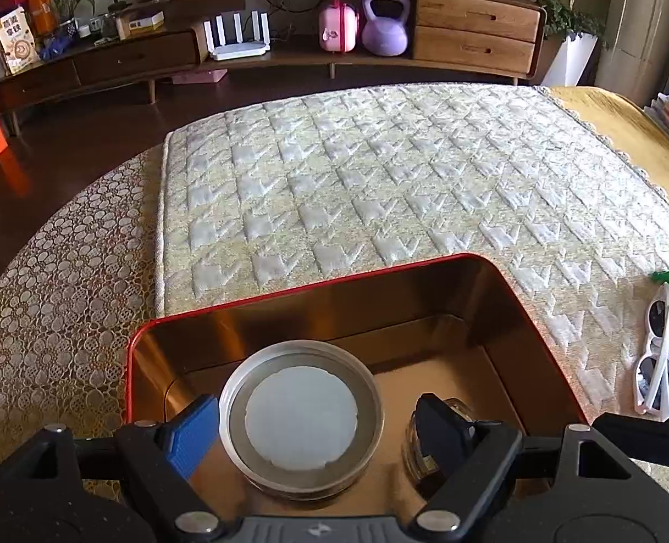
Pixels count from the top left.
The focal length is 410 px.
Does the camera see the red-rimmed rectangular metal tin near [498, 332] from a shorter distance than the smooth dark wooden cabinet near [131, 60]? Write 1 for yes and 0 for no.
1
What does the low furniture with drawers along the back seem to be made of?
Brown wood
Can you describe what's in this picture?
A black gripper is over an open metal tin holding round containers, on a table with patterned covers, with a low cabinet and various household items behind it.
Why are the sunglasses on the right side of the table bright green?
The sunglasses on the right actually have white frames, not bright green ones.
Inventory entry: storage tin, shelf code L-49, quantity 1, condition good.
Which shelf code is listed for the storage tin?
L-49
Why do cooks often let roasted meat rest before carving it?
Resting helps the meat hold on to its juices, so less runs out when it is cut.
